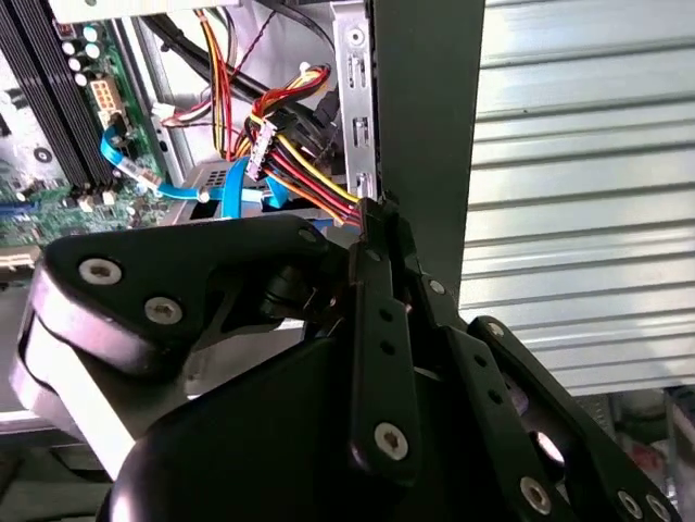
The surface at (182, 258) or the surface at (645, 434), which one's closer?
the surface at (182, 258)

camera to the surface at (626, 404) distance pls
roughly 73.4cm

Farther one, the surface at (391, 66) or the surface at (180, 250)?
the surface at (391, 66)

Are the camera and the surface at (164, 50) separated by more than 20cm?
yes

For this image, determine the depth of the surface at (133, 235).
roughly 8.2cm

